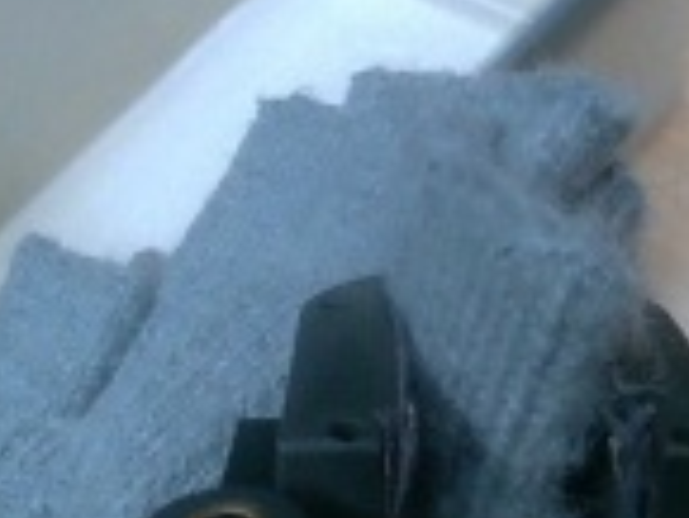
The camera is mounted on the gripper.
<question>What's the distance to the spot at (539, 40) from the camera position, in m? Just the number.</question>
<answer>0.231</answer>
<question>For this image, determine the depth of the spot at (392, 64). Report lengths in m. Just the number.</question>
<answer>0.363</answer>
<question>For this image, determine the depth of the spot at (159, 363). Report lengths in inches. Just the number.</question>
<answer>4.7</answer>
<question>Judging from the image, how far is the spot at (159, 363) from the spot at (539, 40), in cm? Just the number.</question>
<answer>14.2</answer>
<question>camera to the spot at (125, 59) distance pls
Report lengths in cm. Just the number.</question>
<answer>38.3</answer>
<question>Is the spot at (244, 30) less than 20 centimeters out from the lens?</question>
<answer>No.</answer>
